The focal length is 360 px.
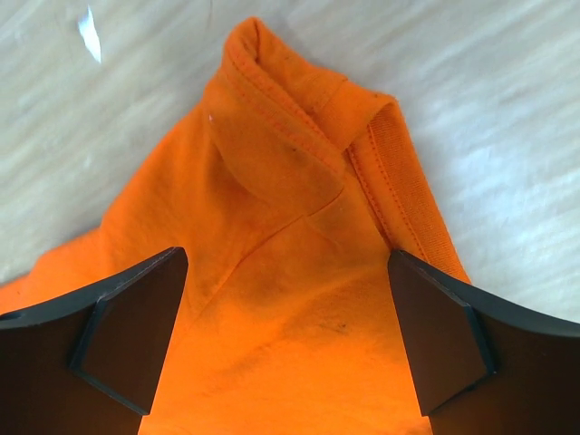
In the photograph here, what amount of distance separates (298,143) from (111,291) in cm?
7.8

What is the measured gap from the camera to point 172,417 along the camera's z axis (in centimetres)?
19.2

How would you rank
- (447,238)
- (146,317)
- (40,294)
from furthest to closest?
1. (40,294)
2. (447,238)
3. (146,317)

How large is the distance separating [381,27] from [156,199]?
115mm

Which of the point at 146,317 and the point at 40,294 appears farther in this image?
the point at 40,294

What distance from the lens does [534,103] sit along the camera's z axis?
0.415 ft

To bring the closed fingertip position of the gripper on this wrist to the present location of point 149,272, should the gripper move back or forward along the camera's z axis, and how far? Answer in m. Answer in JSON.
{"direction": "back", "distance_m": 0.035}

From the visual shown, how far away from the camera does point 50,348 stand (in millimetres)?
68

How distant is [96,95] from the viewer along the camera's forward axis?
159 millimetres

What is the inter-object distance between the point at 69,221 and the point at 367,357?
0.531 ft

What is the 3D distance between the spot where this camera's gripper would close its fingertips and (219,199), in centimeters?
3.8

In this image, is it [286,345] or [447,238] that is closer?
[447,238]

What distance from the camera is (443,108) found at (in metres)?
0.13

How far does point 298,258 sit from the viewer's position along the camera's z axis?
150 mm

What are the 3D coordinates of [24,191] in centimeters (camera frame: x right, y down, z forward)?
(-13.8, -1.3, 18.1)

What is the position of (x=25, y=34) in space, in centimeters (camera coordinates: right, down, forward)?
(-12.0, -8.2, 15.8)

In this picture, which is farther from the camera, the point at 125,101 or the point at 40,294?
the point at 40,294

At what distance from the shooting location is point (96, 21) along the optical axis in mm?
150

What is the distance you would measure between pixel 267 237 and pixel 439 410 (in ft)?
0.29

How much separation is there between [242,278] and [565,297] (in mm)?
134

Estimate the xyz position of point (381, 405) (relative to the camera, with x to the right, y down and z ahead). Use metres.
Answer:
(0.042, 0.088, 0.165)

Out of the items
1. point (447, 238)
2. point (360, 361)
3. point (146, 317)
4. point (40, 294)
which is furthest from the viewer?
point (40, 294)

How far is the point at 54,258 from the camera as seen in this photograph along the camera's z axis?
7.15 inches

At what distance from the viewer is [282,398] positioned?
6.90 inches

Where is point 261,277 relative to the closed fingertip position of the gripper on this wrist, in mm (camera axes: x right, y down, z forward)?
(-10, 9, 7)

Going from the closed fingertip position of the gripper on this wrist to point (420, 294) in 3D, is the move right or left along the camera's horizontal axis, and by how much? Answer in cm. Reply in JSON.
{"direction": "right", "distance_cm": 4.5}

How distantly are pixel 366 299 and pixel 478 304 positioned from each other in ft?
0.22
